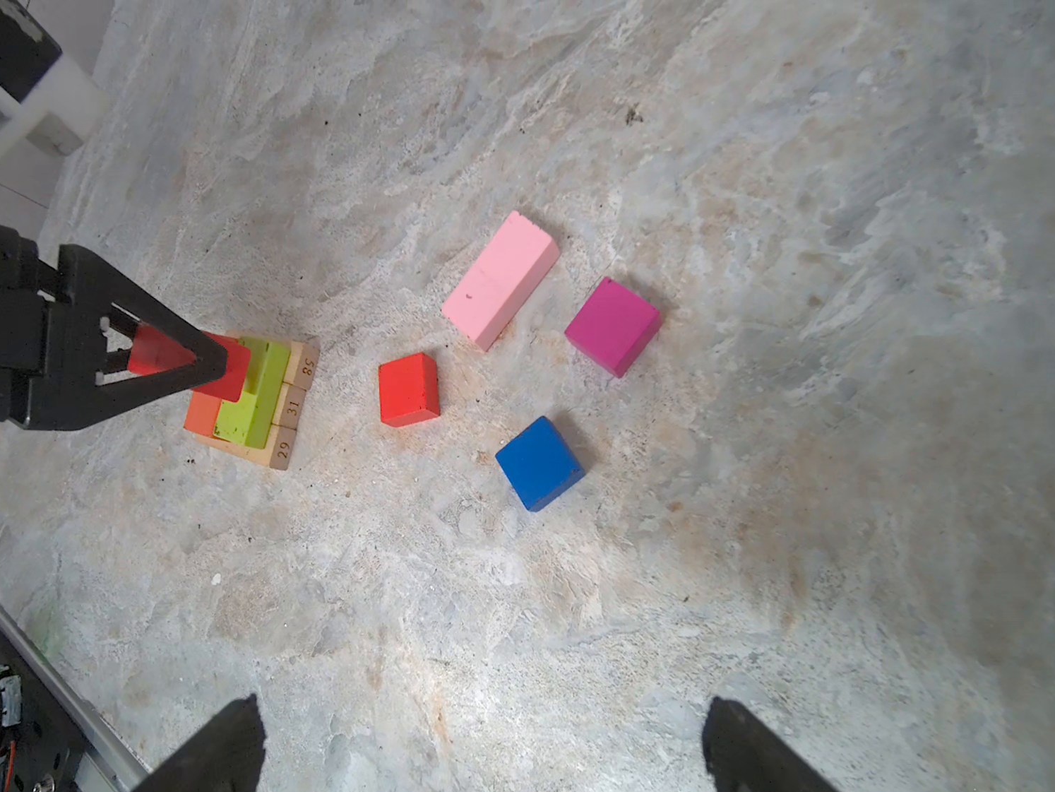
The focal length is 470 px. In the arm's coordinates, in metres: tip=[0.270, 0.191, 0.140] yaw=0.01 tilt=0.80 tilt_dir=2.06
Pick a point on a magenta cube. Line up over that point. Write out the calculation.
Magenta cube: pixel (614, 325)
Where the gripper would land: (601, 643)
Offset right in the picture ~ 0.017 m
Offset up in the picture ~ 0.126 m
Picture right, in the arm's axes = (cos(yaw), sin(yaw)) = (cos(0.01), sin(0.01)) = (1.000, 0.010)
Picture up, in the arm's axes = (-sin(yaw), cos(yaw)) = (-0.010, 1.000)
Move = offset right * picture right + offset up * picture up = 0.017 * (1.000, 0.010) + 0.126 * (-0.010, 1.000) = (0.016, 0.126) m
Goal = tip + move = (0.270, 0.191) + (0.016, 0.126) = (0.286, 0.317) m
Distance to move = sqrt(0.016**2 + 0.126**2) = 0.127 m
Lined up before moving (within 0.02 m)? 0.127 >= 0.02, so no
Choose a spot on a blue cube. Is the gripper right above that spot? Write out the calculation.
Blue cube: pixel (539, 463)
Where the gripper would land: (601, 643)
Offset right in the picture ~ -0.020 m
Offset up in the picture ~ 0.072 m
Picture right, in the arm's axes = (cos(yaw), sin(yaw)) = (cos(0.01), sin(0.01)) = (1.000, 0.010)
Picture up, in the arm's axes = (-sin(yaw), cos(yaw)) = (-0.010, 1.000)
Move = offset right * picture right + offset up * picture up = -0.020 * (1.000, 0.010) + 0.072 * (-0.010, 1.000) = (-0.021, 0.072) m
Goal = tip + move = (0.270, 0.191) + (-0.021, 0.072) = (0.249, 0.263) m
Distance to move = sqrt((-0.021)**2 + 0.072**2) = 0.075 m
Lined up (within 0.02 m)? 0.075 >= 0.02, so no
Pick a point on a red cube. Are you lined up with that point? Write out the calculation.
Red cube: pixel (407, 378)
Where the gripper would land: (601, 643)
Offset right in the picture ~ -0.090 m
Offset up in the picture ~ 0.122 m
Picture right, in the arm's axes = (cos(yaw), sin(yaw)) = (cos(0.01), sin(0.01)) = (1.000, 0.010)
Picture up, in the arm's axes = (-sin(yaw), cos(yaw)) = (-0.010, 1.000)
Move = offset right * picture right + offset up * picture up = -0.090 * (1.000, 0.010) + 0.122 * (-0.010, 1.000) = (-0.091, 0.121) m
Goal = tip + move = (0.270, 0.191) + (-0.091, 0.121) = (0.179, 0.312) m
Distance to move = sqrt((-0.091)**2 + 0.121**2) = 0.151 m
Lined up (within 0.02 m)? 0.151 >= 0.02, so no
